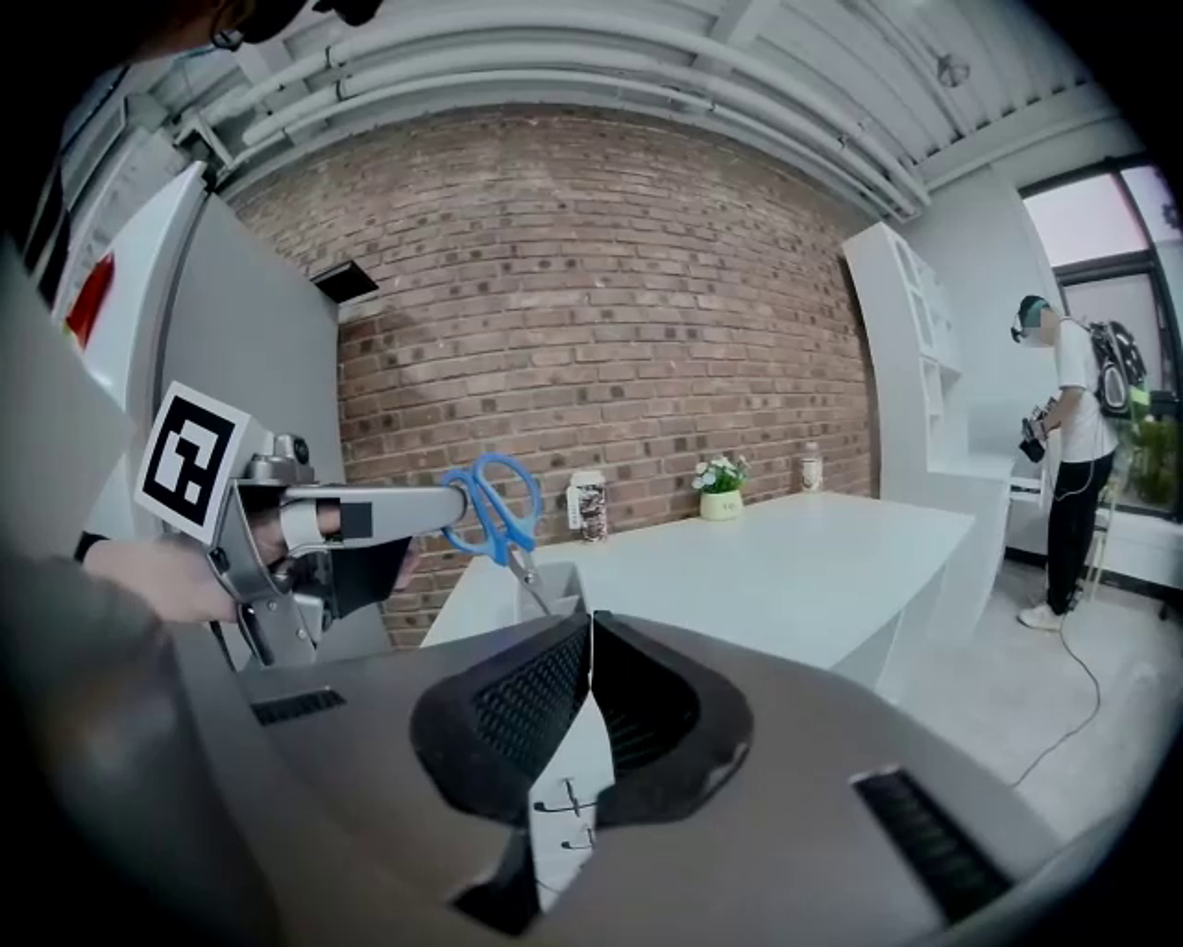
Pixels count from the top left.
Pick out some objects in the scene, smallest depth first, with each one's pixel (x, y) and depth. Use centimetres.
1. white pen holder: [561, 587], 39.8 cm
2. potted flower plant: [719, 481], 73.2 cm

